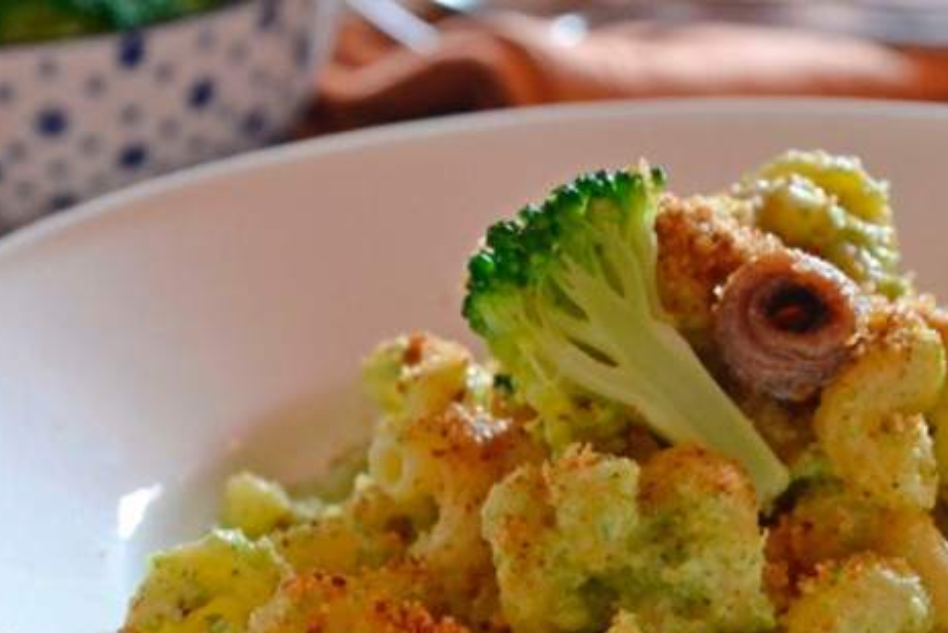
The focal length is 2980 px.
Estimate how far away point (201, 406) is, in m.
0.560
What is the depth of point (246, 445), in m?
0.557
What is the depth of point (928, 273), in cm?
58.2
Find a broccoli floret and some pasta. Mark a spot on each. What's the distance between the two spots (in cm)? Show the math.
Broccoli floret: pixel (602, 324), depth: about 45.0 cm
Pasta: pixel (697, 554), depth: about 42.7 cm
Gap in the image plane: about 3.7 cm
Depth gap = 45.0 - 42.7 = 2.3 cm
Straight-line distance = sqrt(gap in the image plane^2 + depth gap^2) = sqrt(3.7^2 + 2.3^2) = 4.4 cm
